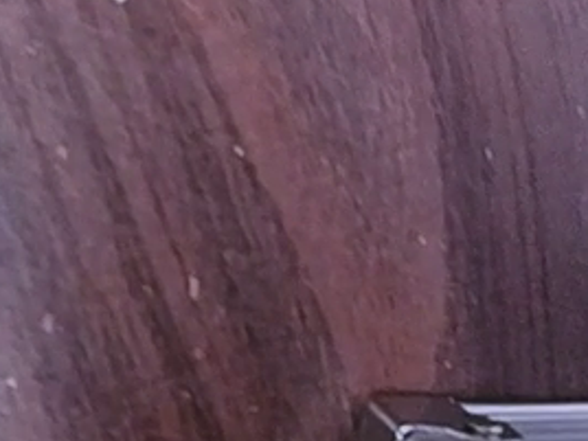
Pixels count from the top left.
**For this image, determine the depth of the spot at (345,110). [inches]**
4.2 in

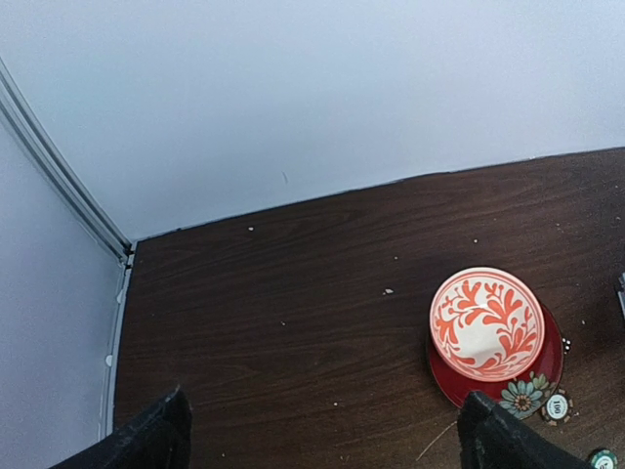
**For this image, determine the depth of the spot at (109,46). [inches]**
10.5 in

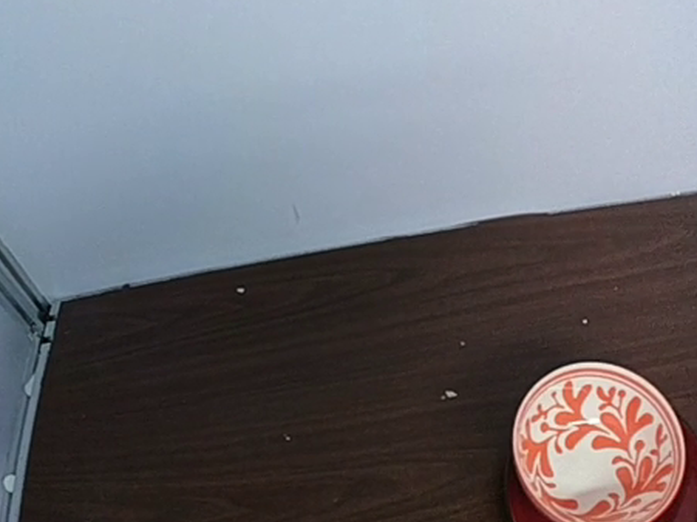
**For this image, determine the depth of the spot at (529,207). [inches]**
20.1 in

